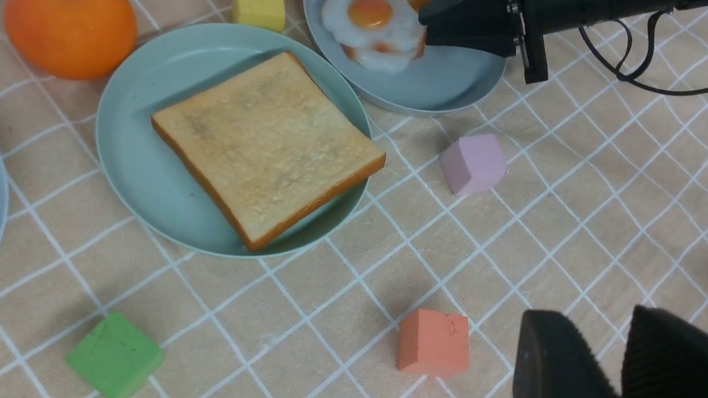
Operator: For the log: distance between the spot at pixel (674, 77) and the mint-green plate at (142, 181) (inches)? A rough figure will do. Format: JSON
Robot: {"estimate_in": 21}
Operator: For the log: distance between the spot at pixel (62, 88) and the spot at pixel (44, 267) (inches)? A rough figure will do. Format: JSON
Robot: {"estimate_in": 5}
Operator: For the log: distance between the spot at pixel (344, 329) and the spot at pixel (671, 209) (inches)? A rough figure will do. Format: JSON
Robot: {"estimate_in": 13}
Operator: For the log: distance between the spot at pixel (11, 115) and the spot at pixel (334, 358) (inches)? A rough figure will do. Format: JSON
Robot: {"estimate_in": 10}
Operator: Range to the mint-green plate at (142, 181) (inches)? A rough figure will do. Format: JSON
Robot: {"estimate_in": 16}
